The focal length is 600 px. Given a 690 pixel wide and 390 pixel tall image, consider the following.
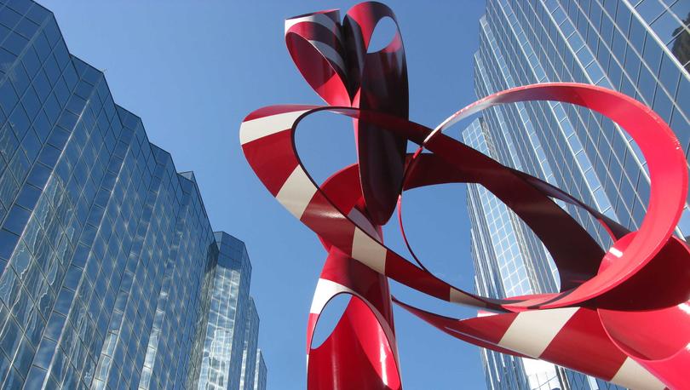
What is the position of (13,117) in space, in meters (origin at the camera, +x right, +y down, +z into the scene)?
(-13.64, -3.20, 24.52)

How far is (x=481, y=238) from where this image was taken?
7500 cm

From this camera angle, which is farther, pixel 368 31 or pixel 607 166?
pixel 607 166

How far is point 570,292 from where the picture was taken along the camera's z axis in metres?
9.45

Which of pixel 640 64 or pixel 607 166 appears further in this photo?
pixel 607 166

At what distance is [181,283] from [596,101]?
133 feet

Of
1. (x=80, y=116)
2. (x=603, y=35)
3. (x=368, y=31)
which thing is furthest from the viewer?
(x=80, y=116)

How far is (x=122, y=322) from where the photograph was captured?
3297 centimetres

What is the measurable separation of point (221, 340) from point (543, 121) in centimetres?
3405

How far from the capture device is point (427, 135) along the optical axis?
10922mm

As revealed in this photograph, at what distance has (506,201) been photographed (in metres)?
11.2

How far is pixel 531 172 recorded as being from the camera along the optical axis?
42.5 meters

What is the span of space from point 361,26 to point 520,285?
152 ft

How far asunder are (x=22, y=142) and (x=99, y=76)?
33.2 feet

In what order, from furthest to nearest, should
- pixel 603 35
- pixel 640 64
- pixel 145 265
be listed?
pixel 145 265 → pixel 603 35 → pixel 640 64

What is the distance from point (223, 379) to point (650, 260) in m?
48.0

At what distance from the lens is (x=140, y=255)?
3694cm

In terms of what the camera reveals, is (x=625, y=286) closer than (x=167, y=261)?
Yes

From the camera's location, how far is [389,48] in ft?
38.5

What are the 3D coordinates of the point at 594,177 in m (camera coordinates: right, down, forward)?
(11.51, -0.81, 27.55)

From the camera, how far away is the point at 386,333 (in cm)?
964

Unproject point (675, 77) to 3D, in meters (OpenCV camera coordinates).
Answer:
(9.84, -3.48, 17.73)

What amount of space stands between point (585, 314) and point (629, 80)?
1552 cm
